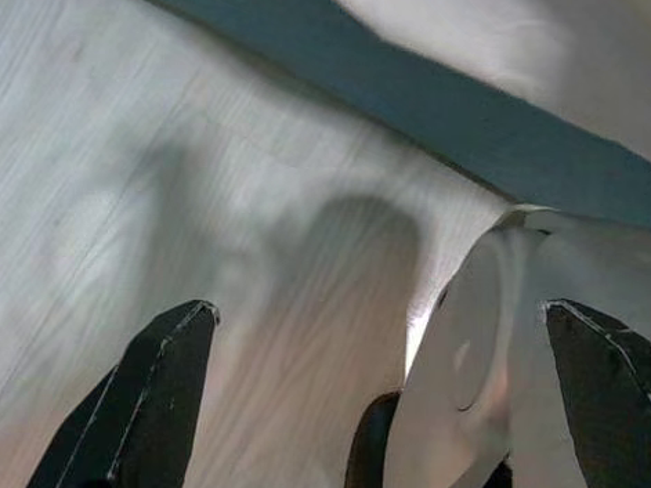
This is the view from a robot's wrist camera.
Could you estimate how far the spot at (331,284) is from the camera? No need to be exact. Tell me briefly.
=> The spot at (331,284) sits about 50 cm away.
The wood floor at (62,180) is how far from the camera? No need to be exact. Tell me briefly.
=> 48 cm from the camera.
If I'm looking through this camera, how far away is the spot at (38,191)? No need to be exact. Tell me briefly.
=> Roughly 48 cm from the viewpoint.
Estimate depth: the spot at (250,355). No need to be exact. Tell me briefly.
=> Its depth is about 49 cm.
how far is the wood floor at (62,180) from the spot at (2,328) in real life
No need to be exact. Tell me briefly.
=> I'd say 13 cm.
